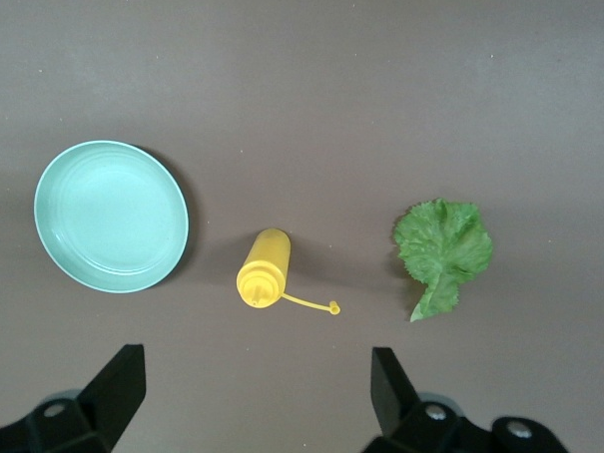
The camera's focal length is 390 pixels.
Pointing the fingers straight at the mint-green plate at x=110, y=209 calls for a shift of 22 cm to the left and 3 cm up.
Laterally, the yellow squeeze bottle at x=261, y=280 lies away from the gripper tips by 1 cm to the left.
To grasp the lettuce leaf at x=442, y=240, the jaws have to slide right.
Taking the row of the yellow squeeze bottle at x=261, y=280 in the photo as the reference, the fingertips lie below it.
